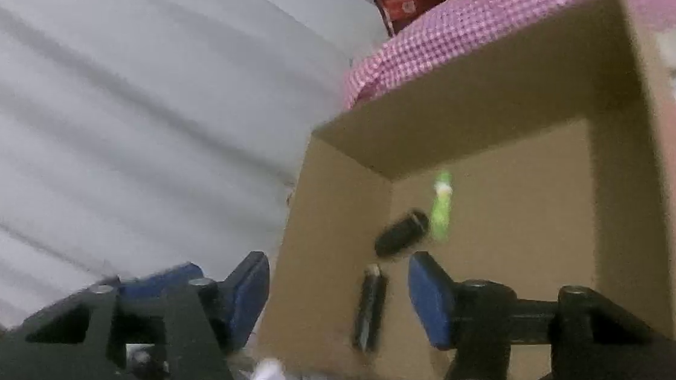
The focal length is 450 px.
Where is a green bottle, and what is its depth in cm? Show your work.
Location: (441, 205)
Edge pixels: (437, 241), (445, 170)
Span in pixels = √((445 − 437)² + (241 − 170)²) = 71 px
Physical span ≈ 6.7 cm
Depth = focal length × physical span ÷ span in pixels = 450 × 6.7 ÷ 71 = 42.5 cm
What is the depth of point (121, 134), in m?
1.19
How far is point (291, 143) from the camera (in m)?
1.55
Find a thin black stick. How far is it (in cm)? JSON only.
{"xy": [371, 308], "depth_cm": 40.9}
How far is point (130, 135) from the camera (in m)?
1.21
